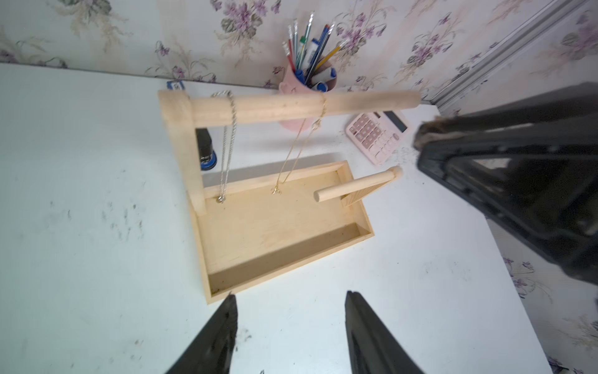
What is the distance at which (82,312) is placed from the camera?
25.8cm

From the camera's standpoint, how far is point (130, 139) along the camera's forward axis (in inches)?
13.40

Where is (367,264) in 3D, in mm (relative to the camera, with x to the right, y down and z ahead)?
(141, 147, 413)

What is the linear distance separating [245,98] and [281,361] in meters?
0.347

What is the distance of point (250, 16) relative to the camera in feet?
1.169

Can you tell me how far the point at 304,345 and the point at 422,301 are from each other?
26.4 cm

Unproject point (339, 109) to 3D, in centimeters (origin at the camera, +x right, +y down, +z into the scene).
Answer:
(3.8, -5.9, 17.6)

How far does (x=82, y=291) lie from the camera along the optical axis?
0.866 ft

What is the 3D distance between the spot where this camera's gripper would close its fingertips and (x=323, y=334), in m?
0.311

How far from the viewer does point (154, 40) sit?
35.2 cm

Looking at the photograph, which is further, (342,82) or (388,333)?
(342,82)

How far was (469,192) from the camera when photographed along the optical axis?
0.110 m

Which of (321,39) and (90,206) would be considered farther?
(321,39)

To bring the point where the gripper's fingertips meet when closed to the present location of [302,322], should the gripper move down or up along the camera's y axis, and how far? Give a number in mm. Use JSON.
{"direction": "down", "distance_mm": 159}

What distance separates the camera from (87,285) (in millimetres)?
267

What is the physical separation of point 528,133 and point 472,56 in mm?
689

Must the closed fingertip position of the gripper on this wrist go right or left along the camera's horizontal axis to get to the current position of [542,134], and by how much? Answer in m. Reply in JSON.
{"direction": "right", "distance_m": 0.103}

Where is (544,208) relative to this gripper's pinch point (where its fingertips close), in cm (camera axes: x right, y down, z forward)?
(12.3, -3.9, 0.9)

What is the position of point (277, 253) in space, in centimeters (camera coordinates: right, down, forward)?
(-3.1, 11.0, 35.9)

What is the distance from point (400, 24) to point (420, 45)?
0.331 ft

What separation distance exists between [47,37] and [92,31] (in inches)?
2.43

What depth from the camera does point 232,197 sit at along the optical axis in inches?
14.26

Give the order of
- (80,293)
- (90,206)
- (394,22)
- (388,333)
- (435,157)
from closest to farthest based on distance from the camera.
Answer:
(388,333), (435,157), (80,293), (90,206), (394,22)

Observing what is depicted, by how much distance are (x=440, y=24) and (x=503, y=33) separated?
0.207 meters

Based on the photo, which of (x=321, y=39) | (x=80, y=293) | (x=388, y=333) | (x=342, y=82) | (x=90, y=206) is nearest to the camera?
(x=388, y=333)

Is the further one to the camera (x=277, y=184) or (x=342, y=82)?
(x=342, y=82)

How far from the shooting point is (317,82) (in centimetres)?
39.8
